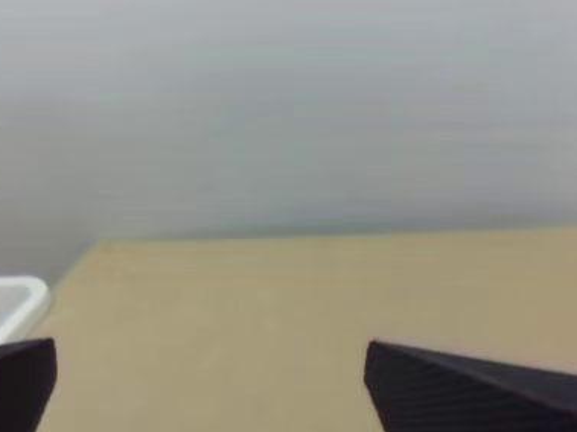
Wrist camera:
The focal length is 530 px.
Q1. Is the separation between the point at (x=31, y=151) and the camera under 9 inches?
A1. no

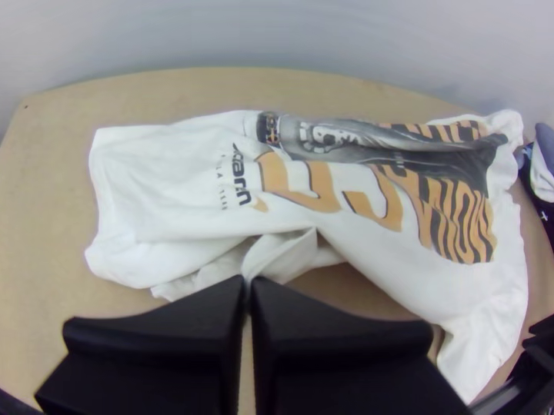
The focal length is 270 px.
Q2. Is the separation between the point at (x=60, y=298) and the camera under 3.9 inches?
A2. no

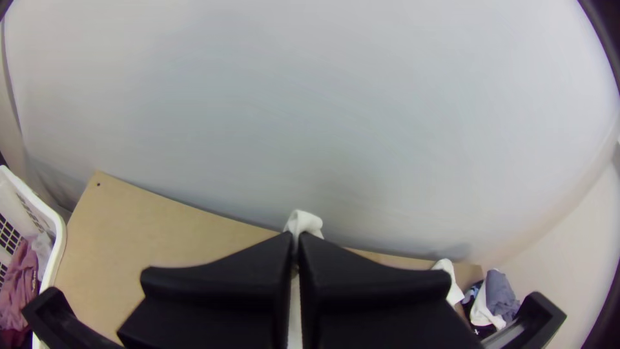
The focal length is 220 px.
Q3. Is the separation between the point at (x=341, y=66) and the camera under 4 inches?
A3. no

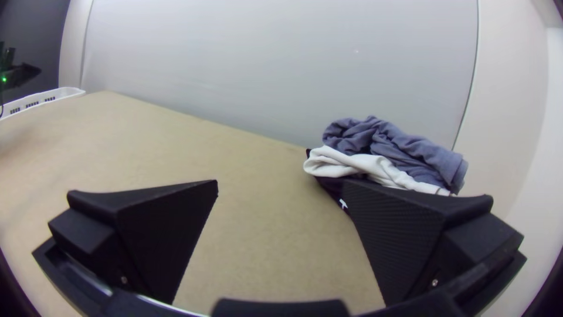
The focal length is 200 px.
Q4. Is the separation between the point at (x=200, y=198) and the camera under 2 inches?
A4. no

